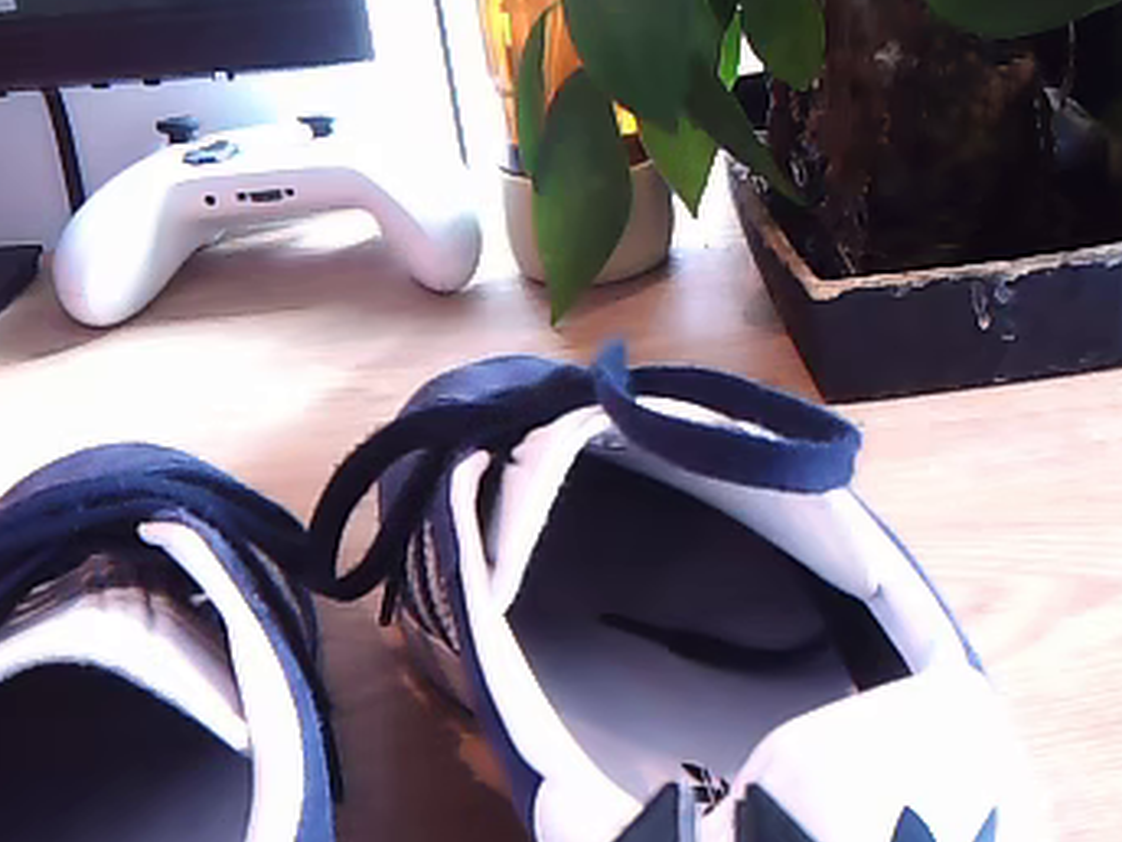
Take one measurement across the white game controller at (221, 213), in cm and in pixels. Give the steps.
Real span ≈ 15.0 cm
Edges: (62, 229), (468, 190)
Span in the image = √((468 - 62)² + (229 - 190)²) = 408 px
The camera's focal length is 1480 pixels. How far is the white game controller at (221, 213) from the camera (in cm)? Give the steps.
Depth = focal length · real span / span in the image = 1480 · 15.0 / 408 = 54.4 cm
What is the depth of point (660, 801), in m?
0.125
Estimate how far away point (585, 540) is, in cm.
26.2
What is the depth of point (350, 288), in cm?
55.9
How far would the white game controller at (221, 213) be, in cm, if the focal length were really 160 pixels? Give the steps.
Depth = focal length · real span / span in the image = 160 · 15.0 / 408 = 5.9 cm
